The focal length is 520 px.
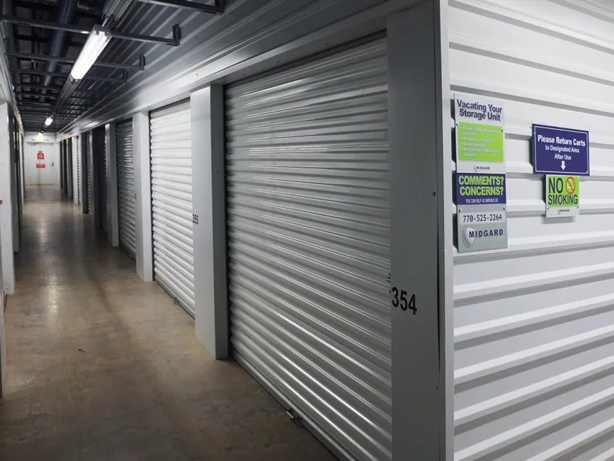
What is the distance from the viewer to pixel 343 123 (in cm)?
315

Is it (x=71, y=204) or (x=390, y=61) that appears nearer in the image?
(x=390, y=61)

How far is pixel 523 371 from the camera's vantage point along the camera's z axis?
264cm

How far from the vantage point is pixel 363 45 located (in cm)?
292

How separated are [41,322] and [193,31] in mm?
3825

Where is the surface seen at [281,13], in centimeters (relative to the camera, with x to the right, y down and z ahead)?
(-16, -140, 332)

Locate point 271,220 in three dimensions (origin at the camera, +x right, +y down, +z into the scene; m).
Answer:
(-0.28, -0.08, 4.12)

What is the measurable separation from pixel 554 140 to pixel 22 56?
17.8ft

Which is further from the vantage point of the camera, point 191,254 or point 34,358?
point 191,254

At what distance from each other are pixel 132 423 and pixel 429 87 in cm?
312

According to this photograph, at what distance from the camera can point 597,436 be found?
299cm

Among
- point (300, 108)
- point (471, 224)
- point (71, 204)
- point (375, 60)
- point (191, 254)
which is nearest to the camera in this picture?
point (471, 224)

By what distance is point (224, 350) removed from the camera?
4.99 meters

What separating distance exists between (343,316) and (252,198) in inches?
62.9

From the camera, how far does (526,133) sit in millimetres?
2619

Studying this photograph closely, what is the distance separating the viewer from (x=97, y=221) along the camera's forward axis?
1456cm

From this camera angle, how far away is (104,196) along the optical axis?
548 inches

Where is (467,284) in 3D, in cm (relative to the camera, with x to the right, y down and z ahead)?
(75, 25, 238)

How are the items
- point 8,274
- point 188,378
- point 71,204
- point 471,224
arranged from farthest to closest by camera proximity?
1. point 71,204
2. point 8,274
3. point 188,378
4. point 471,224

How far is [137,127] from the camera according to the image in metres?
7.92

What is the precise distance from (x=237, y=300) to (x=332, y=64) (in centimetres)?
248

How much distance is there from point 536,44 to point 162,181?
5.71 m

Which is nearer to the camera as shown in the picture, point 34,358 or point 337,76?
point 337,76
